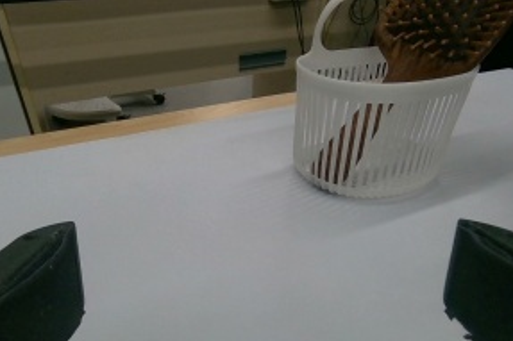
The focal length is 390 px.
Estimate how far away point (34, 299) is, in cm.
7.3
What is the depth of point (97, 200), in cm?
31.3
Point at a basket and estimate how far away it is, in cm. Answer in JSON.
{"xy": [372, 127], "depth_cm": 27.0}
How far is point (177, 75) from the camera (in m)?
1.47
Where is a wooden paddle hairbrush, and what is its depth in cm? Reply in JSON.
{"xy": [438, 34], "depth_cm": 26.8}
